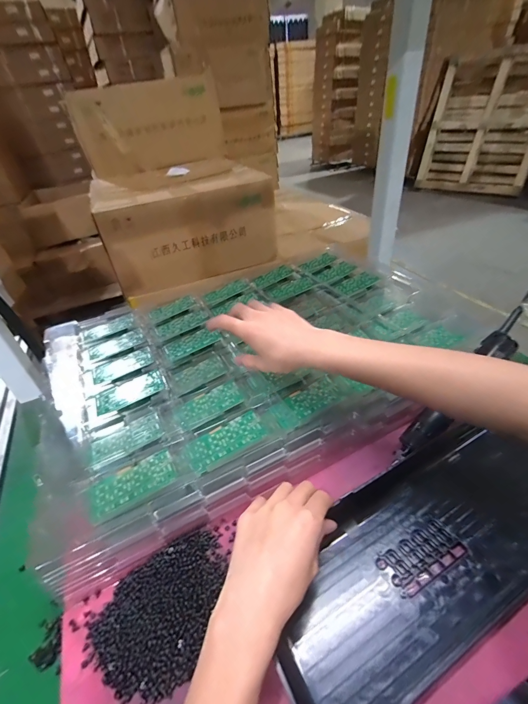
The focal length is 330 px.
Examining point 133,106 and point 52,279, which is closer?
point 133,106

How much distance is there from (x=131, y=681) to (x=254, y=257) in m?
1.082

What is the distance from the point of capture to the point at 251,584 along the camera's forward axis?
0.835 feet

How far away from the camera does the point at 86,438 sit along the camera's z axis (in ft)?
1.353

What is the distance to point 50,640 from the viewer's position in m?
0.307

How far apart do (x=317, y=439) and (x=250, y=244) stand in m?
0.892

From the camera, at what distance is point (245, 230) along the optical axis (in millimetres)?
1103

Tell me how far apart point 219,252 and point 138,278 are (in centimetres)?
27.9

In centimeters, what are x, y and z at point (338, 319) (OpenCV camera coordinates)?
(13.1, -5.7, 57.8)

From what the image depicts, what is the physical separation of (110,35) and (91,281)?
150.9 centimetres

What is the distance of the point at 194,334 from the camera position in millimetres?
566

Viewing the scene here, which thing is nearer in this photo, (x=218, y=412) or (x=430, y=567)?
(x=430, y=567)

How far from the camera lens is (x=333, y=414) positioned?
40.4 centimetres

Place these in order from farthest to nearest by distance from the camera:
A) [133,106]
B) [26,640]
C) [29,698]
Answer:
[133,106] > [26,640] > [29,698]

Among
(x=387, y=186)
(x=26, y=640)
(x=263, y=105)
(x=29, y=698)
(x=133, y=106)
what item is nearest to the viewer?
(x=29, y=698)

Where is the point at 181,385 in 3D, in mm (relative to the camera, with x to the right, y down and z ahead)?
(-121, 49, 479)

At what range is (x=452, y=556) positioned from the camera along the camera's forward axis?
1.047 feet

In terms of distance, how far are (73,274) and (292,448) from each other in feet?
7.780

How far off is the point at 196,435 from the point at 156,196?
0.901 meters

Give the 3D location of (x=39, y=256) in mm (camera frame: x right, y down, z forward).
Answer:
(-1501, -635, 2182)

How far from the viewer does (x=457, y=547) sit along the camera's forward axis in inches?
12.83

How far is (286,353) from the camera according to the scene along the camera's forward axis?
1.233 feet
